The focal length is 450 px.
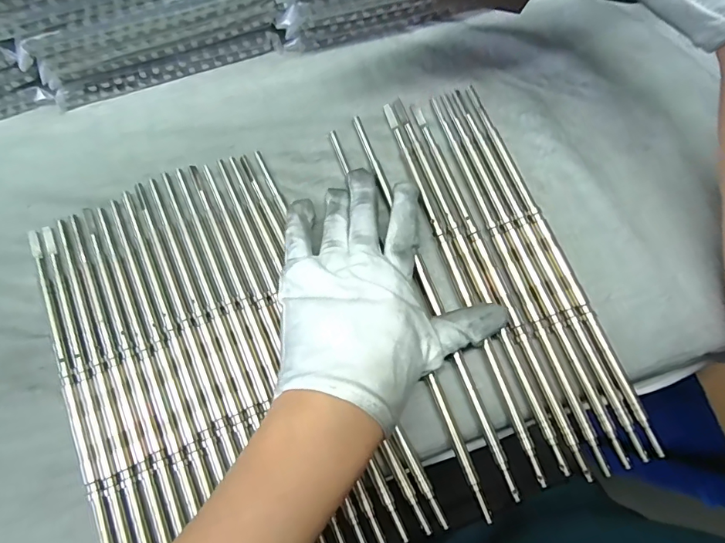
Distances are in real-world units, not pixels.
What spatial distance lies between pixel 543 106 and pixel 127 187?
303 mm

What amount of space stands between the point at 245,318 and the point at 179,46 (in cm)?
20.5

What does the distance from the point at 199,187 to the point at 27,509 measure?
0.221 meters

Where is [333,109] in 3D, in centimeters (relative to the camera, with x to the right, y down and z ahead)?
(-2.2, -11.9, 33.1)

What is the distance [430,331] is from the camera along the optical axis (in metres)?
0.258

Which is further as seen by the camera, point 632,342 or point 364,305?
point 632,342

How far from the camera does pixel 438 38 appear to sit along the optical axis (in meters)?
0.348

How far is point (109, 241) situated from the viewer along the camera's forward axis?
29.7 cm

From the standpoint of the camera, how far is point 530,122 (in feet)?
1.073

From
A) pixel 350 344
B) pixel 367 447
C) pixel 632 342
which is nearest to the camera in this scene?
pixel 367 447

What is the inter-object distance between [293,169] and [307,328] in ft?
0.433

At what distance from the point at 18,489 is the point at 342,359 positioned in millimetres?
214

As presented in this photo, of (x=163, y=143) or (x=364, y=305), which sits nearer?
(x=364, y=305)

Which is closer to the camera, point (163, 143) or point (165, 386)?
point (165, 386)

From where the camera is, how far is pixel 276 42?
340 mm

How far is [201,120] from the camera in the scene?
32.7cm

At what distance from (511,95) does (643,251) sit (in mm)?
140

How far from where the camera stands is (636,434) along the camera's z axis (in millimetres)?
269

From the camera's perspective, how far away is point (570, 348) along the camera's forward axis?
0.283 metres

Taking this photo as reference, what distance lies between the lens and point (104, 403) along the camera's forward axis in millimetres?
265

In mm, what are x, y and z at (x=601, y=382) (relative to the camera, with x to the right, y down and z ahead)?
(142, 66, 278)

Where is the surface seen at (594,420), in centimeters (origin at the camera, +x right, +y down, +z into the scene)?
(13.5, 8.7, 27.1)

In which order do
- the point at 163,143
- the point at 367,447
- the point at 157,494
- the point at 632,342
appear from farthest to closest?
1. the point at 163,143
2. the point at 632,342
3. the point at 157,494
4. the point at 367,447
